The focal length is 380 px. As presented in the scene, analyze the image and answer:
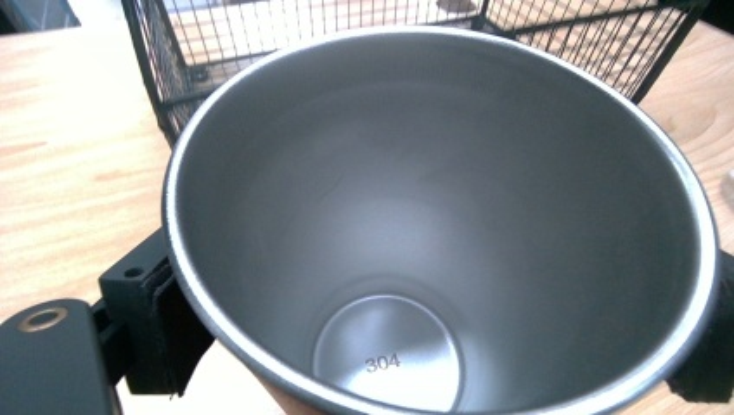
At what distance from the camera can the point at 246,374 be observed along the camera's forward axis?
0.590 feet

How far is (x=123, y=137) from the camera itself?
282 mm

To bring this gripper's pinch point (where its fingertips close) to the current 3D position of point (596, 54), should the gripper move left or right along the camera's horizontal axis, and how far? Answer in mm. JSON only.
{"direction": "right", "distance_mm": 219}

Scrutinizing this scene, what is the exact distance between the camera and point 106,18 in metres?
1.69

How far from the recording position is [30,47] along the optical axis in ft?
1.19

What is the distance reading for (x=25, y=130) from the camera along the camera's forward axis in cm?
28.5

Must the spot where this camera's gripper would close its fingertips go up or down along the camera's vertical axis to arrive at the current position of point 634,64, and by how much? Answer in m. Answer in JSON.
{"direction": "up", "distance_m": 0.149}

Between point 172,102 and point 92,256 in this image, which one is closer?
point 172,102

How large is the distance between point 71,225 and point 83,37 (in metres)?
0.26

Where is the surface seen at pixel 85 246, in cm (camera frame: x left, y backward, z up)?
(16.6, -22.0, -2.4)

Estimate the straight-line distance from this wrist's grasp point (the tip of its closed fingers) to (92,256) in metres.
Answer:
0.20

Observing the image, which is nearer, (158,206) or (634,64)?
(158,206)

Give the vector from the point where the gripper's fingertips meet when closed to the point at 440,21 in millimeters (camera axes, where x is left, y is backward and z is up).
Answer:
(-71, -290, 207)

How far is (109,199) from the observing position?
9.58 inches

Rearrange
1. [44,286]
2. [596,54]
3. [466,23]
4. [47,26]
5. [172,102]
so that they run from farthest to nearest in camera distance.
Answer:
[47,26]
[466,23]
[596,54]
[44,286]
[172,102]

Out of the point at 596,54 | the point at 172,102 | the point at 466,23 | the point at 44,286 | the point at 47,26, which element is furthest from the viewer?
the point at 47,26

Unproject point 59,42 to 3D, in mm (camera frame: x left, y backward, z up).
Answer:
(305, -371, 164)

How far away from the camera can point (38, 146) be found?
274 mm

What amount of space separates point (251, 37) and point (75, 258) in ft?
0.90

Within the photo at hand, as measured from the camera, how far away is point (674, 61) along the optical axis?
0.38 m

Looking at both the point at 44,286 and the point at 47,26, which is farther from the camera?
the point at 47,26

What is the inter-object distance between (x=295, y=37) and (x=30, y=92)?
0.781ft

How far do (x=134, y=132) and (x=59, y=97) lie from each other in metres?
0.09

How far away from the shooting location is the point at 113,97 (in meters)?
0.32

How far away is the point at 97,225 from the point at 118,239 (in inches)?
0.78

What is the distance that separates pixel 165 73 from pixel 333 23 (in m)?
0.28

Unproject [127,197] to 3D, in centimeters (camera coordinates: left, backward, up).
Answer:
(15.6, -24.4, 0.6)
